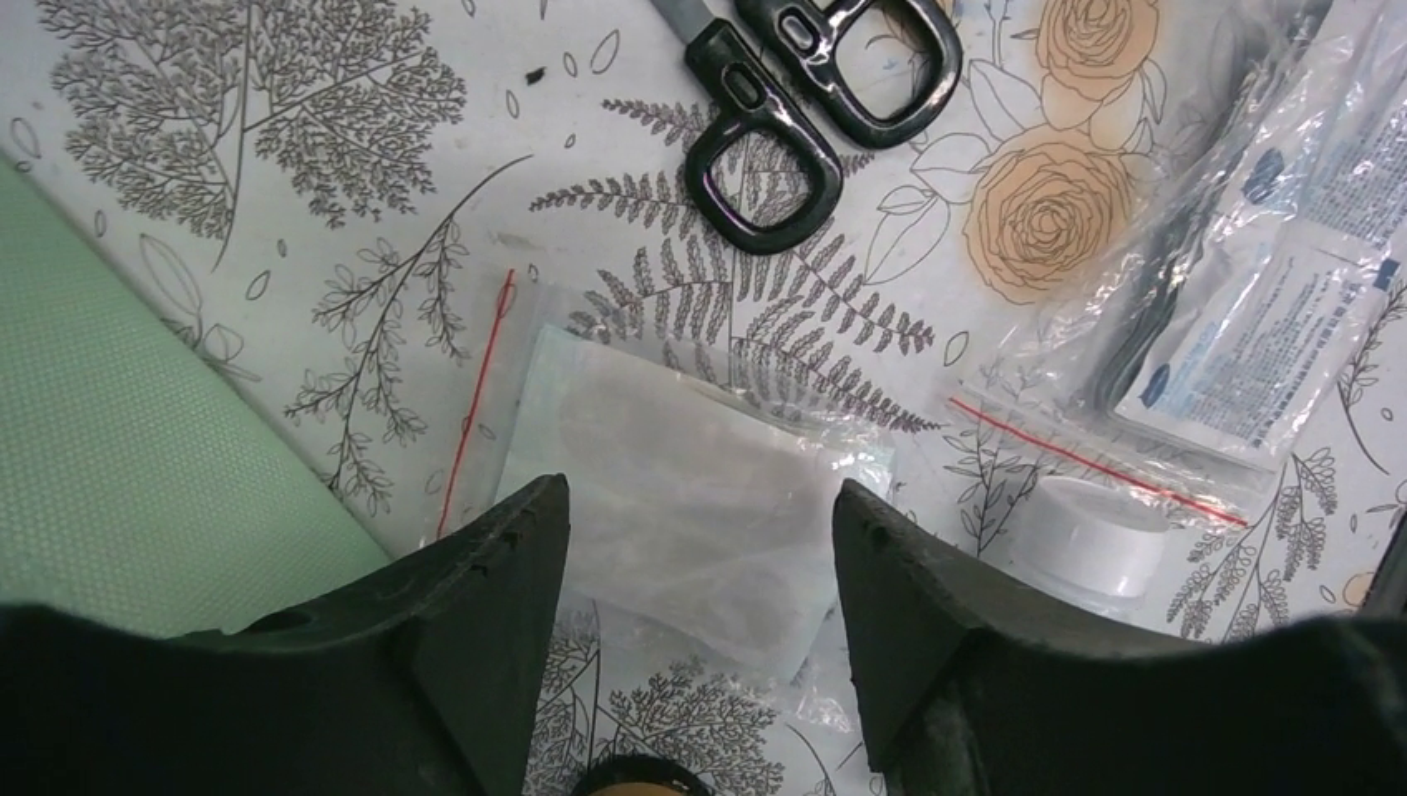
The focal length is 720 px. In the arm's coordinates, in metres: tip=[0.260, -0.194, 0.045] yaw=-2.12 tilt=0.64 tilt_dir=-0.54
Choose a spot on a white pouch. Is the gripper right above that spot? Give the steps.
White pouch: at (705, 481)
Going straight down, the gripper lands at: (699, 451)
Gap right in the picture ≈ 0.002 m
Gap up in the picture ≈ -0.008 m
Picture right, in the arm's axes = (cos(yaw), sin(yaw)) = (cos(-2.12), sin(-2.12)) = (-0.522, -0.853)
Picture up, in the arm's axes = (-sin(yaw), cos(yaw)) = (0.853, -0.522)
Move = gap right * picture right + gap up * picture up = 0.002 * (-0.522, -0.853) + (-0.008) * (0.853, -0.522) = (-0.008, 0.002) m
Target = tip + move = (0.260, -0.194) + (-0.008, 0.002) = (0.252, -0.192) m
Length of the move = sqrt((-0.008)^2 + 0.002^2) = 0.008 m
Lined up (within 0.02 m)? 0.008 < 0.02, so yes
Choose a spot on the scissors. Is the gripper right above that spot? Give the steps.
Scissors: at (769, 108)
Going straight down, the gripper lands at: (699, 451)
Gap right in the picture ≈ 0.016 m
Gap up in the picture ≈ 0.080 m
Picture right, in the arm's axes = (cos(yaw), sin(yaw)) = (cos(-2.12), sin(-2.12)) = (-0.522, -0.853)
Picture up, in the arm's axes = (-sin(yaw), cos(yaw)) = (0.853, -0.522)
Move = gap right * picture right + gap up * picture up = 0.016 * (-0.522, -0.853) + 0.080 * (0.853, -0.522) = (0.060, -0.055) m
Target = tip + move = (0.260, -0.194) + (0.060, -0.055) = (0.320, -0.249) m
Length of the move = sqrt(0.060^2 + (-0.055)^2) = 0.081 m
Lined up (within 0.02 m)? 0.081 >= 0.02, so no
